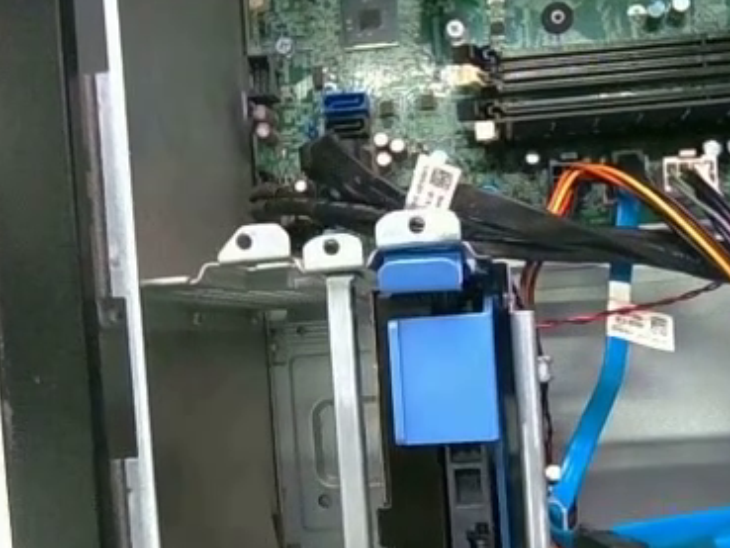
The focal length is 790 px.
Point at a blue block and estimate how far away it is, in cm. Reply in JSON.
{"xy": [444, 374], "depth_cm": 16.0}
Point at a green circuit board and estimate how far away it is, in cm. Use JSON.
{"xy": [311, 38], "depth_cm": 30.2}
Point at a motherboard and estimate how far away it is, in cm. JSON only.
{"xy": [509, 18], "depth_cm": 29.7}
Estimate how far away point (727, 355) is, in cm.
31.1
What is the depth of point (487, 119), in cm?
28.3
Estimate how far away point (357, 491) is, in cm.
16.5
